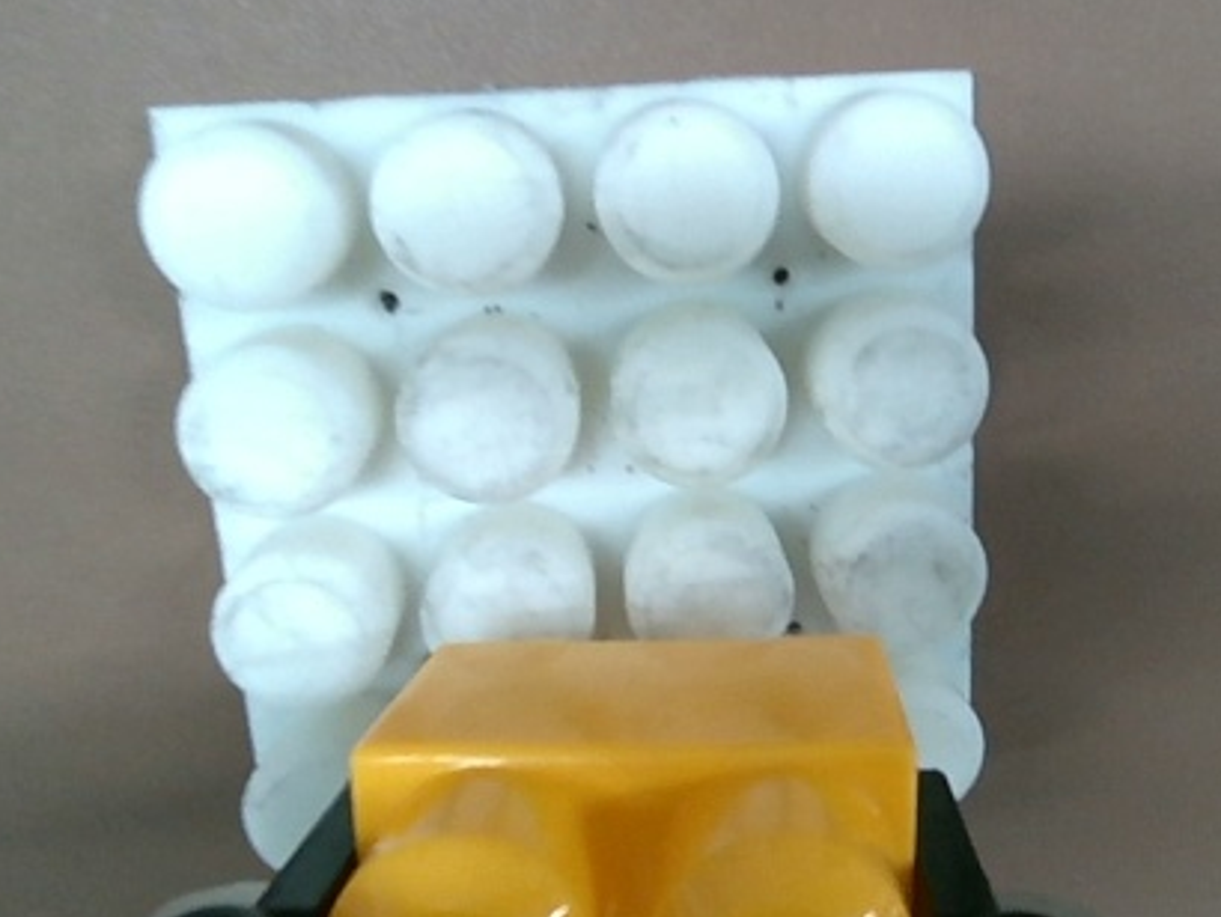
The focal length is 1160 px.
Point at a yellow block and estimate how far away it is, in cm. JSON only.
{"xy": [665, 829], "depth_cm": 12.8}
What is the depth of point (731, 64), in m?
0.19
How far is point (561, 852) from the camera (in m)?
0.12
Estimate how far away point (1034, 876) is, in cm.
22.9
